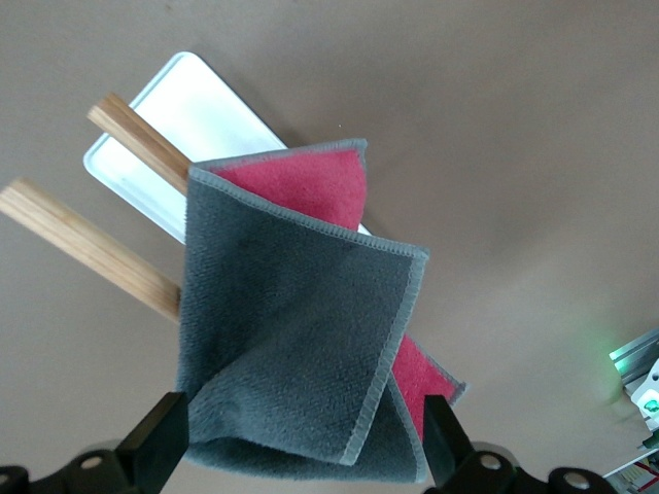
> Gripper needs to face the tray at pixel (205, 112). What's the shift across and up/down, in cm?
Left: 7.4 centimeters, up: 14.4 centimeters
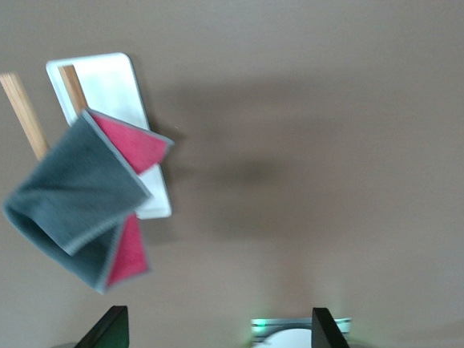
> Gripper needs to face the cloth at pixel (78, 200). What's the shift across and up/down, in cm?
Left: 15.6 centimeters, up: 4.4 centimeters
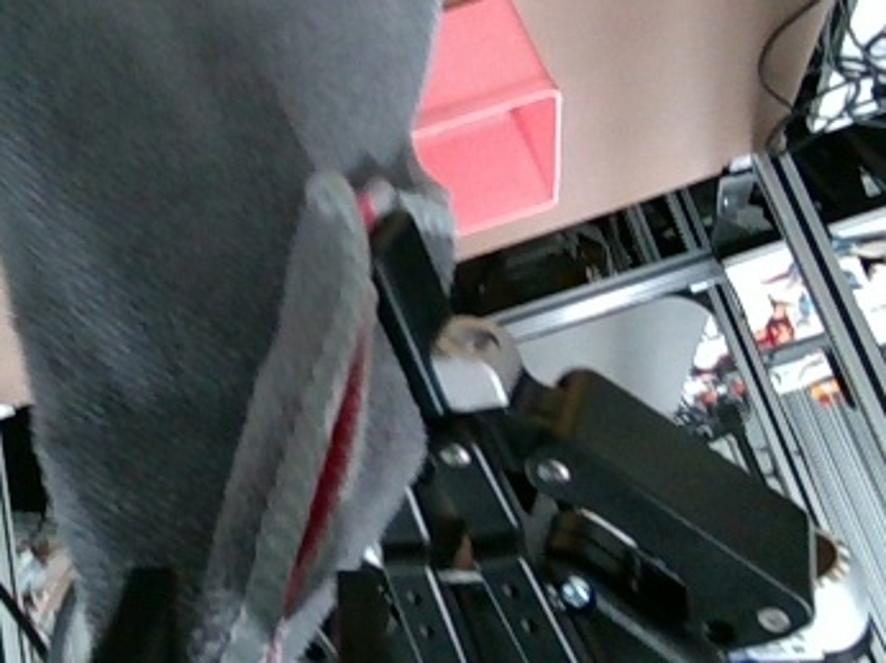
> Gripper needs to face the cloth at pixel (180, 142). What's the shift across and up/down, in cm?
Left: 1.5 centimeters, up: 8.1 centimeters
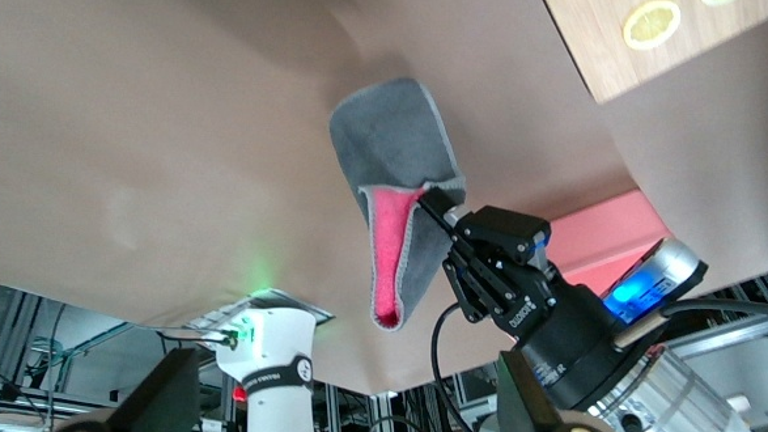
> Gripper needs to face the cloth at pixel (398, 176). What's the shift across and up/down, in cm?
Right: 2.5 centimeters, up: 2.6 centimeters
